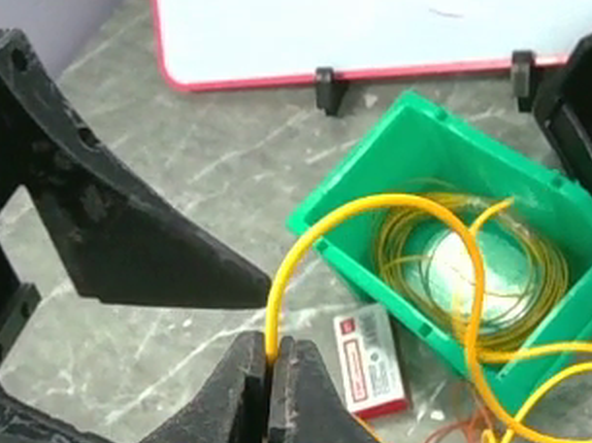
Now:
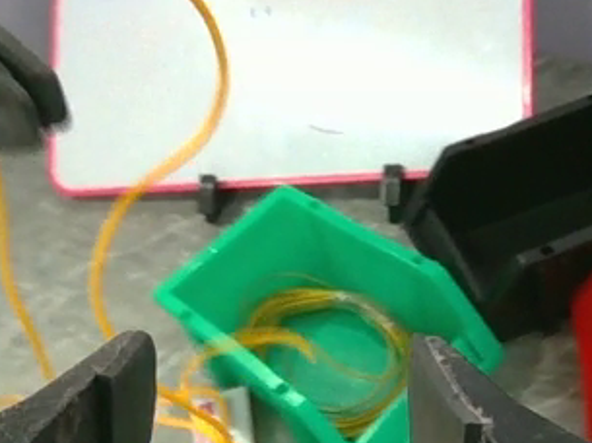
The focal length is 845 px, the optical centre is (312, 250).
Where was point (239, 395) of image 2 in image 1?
[378, 312]
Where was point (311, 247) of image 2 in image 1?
[439, 153]
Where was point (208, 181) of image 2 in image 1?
[325, 74]
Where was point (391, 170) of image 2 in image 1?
[520, 56]
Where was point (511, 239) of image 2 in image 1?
out of view
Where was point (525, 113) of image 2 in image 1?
out of view
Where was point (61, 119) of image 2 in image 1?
moved
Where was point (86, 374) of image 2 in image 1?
on the gripper
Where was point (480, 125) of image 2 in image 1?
out of view
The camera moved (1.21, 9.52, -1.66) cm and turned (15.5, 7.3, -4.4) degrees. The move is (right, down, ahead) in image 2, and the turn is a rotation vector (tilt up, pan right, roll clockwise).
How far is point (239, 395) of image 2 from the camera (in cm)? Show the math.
Match in image 1: (378, 312)
Lens distortion: small
Corrected for the turn = (378, 312) rotated by (-15.5, -7.3, 4.4) degrees = (256, 553)
Disparity in y = 553 - 395 = 158 px
Pixels from centre = 553 - 250 = 303 px
Depth = (focal length * move down - pixels from centre * move ahead) / disparity = (845 * 9.52 - 303 * (-1.66)) / 158 = (8044.4 - (-502.98)) / 158 = 8547.38 / 158 = 54.1 cm
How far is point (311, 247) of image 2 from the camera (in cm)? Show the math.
Match in image 1: (439, 153)
Lens distortion: small
Corrected for the turn = (439, 153) rotated by (-15.5, -7.3, 4.4) degrees = (329, 389)
Disparity in y = 389 - 247 = 142 px
Pixels from centre = 389 - 250 = 139 px
Depth = (focal length * move down - pixels from centre * move ahead) / disparity = (845 * 9.52 - 139 * (-1.66)) / 142 = (8044.4 - (-230.74)) / 142 = 8275.14 / 142 = 58.3 cm
